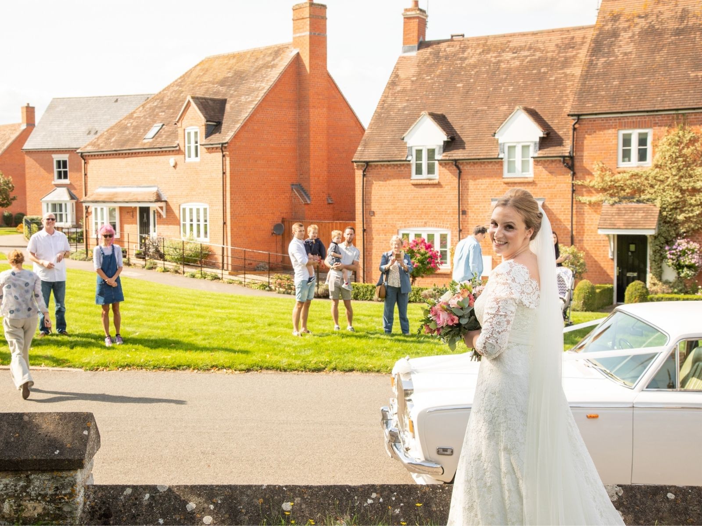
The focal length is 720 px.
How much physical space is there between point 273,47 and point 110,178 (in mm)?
10594

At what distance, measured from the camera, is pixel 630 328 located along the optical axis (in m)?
6.62

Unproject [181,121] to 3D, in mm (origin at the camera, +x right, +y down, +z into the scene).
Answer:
(-7700, -6442, 32875)

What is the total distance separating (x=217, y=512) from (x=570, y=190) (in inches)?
910

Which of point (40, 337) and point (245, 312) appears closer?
point (40, 337)

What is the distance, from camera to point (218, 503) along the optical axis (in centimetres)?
430

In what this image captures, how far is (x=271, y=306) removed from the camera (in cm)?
1750

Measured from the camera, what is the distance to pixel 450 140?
2777 cm

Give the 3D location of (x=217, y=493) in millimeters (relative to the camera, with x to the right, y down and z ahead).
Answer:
(-804, 1390, 4344)

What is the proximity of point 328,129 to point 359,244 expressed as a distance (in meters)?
7.22

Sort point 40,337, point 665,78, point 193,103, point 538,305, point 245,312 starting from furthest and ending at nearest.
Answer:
point 193,103, point 665,78, point 245,312, point 40,337, point 538,305

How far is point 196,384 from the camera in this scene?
10141 millimetres

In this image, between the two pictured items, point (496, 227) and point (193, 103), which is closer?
point (496, 227)

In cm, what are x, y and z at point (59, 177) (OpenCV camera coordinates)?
(-2128, -625, 5262)

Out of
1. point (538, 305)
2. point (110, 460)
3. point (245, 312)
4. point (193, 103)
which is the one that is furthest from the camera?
point (193, 103)

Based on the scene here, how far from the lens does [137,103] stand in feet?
166

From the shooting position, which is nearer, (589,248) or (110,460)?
(110,460)

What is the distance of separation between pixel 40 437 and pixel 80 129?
2057 inches

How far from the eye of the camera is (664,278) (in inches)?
942

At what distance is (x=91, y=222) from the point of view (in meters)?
37.7

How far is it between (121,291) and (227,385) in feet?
10.0

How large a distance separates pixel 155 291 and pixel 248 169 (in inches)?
510

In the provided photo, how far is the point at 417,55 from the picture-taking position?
1219 inches
